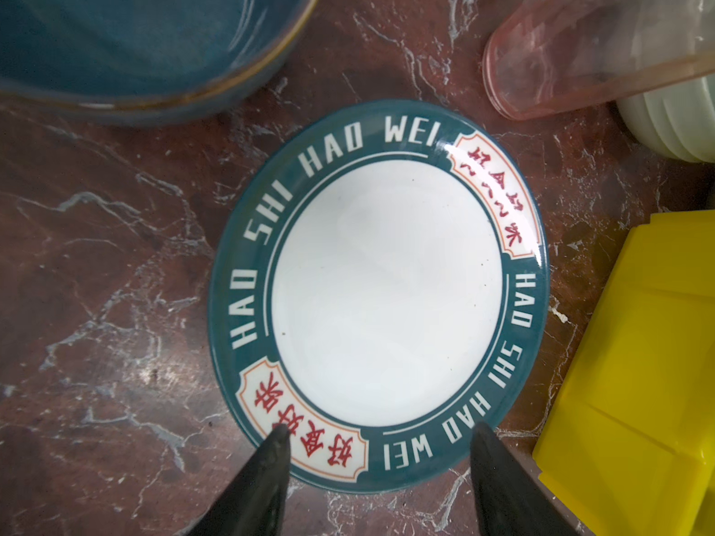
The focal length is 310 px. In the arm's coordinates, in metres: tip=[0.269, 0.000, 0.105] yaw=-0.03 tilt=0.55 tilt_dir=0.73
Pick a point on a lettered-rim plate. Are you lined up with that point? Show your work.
Lettered-rim plate: pixel (383, 293)
Spot straight below the gripper: (319, 349)
Offset right in the picture ≈ 0.037 m
Offset up in the picture ≈ 0.026 m
Picture right, in the arm's axes = (cos(yaw), sin(yaw)) = (cos(-0.03), sin(-0.03)) = (1.000, -0.030)
Picture up, in the arm's axes = (-sin(yaw), cos(yaw)) = (0.030, 1.000)
Move = offset right * picture right + offset up * picture up = 0.037 * (1.000, -0.030) + 0.026 * (0.030, 1.000) = (0.038, 0.025) m
Goal = tip + move = (0.269, 0.000) + (0.038, 0.025) = (0.307, 0.025) m
Distance to move = sqrt(0.038^2 + 0.025^2) = 0.045 m
Lined up (within 0.02 m)? 0.045 >= 0.02, so no
